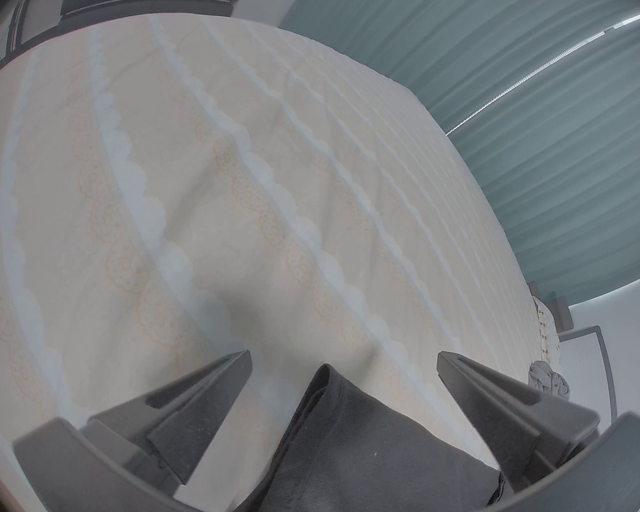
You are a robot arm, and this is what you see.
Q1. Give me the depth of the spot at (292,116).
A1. About 18 centimeters.

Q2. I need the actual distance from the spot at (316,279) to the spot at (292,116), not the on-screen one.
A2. About 16 centimeters.

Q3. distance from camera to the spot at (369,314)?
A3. About 14 centimeters.

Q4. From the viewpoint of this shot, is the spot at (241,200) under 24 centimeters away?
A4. Yes.

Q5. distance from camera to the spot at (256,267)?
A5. About 11 centimeters.

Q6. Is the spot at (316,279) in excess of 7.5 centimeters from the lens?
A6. Yes.

